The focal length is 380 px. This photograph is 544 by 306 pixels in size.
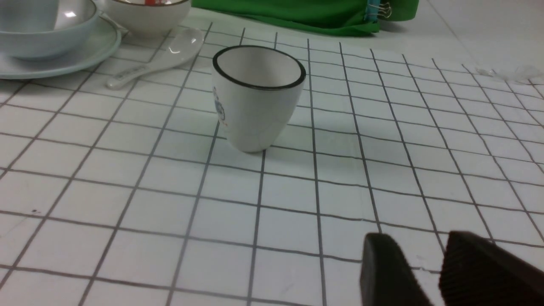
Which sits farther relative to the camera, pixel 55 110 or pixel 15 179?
pixel 55 110

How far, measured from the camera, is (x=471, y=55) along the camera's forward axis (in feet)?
2.038

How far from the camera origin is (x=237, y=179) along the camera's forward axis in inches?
12.67

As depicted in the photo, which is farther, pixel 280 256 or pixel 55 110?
pixel 55 110

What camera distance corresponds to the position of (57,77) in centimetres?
39.4

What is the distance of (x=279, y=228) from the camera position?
0.288m

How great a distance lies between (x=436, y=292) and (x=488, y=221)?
0.335 ft

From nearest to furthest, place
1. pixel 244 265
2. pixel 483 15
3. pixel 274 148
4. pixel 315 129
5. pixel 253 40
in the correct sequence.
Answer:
pixel 244 265 → pixel 274 148 → pixel 315 129 → pixel 253 40 → pixel 483 15

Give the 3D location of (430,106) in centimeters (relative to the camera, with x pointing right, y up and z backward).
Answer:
(18.3, 6.6, -47.0)

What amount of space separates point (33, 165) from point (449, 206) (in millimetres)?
341

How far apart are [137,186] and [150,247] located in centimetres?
6.0

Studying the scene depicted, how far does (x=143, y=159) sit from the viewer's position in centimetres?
32.3

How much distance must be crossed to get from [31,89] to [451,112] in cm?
45.6

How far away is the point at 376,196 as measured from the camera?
1.085ft

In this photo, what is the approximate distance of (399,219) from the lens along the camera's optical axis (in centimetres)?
31.5

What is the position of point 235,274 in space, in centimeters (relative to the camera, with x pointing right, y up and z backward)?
(-2.9, -7.5, -25.3)

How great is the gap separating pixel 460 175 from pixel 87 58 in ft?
1.301

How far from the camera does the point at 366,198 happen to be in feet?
1.076

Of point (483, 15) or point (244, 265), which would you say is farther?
point (483, 15)

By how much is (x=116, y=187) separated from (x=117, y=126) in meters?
0.080

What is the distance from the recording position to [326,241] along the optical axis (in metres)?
0.286

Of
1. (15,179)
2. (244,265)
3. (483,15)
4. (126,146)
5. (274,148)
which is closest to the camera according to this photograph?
(244,265)

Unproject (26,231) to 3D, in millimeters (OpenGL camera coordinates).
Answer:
(-166, -47, -254)
